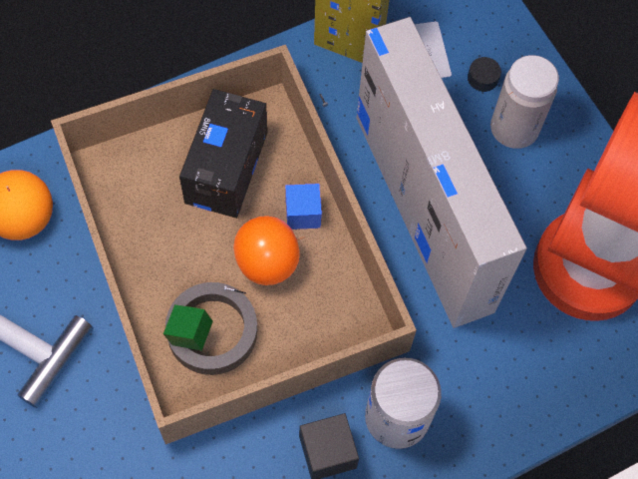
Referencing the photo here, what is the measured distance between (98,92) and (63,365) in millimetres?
1064

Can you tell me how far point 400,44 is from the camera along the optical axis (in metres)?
1.245

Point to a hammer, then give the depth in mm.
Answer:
(44,354), 1269 mm

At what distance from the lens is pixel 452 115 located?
3.971 feet

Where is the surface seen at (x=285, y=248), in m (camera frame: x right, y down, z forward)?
(-0.038, 0.011, 1.275)

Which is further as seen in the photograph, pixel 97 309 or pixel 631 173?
pixel 97 309

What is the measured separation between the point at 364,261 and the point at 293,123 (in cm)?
21.3

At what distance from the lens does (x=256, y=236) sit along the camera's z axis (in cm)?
127.3

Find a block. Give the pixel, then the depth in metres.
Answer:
[303, 207], 1.331 metres

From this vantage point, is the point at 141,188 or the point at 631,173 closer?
the point at 631,173

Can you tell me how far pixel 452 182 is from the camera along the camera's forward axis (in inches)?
46.38

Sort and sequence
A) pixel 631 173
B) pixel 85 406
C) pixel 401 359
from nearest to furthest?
pixel 631 173 → pixel 401 359 → pixel 85 406

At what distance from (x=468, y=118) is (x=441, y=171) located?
27.3 cm

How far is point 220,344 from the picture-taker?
1.302 m

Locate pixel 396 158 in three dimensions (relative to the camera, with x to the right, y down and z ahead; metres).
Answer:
(0.090, -0.095, 1.310)

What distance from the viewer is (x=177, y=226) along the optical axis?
136.1cm

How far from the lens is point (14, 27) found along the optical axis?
7.501 ft

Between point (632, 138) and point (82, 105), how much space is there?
1.537 metres

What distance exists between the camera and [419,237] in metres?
1.330
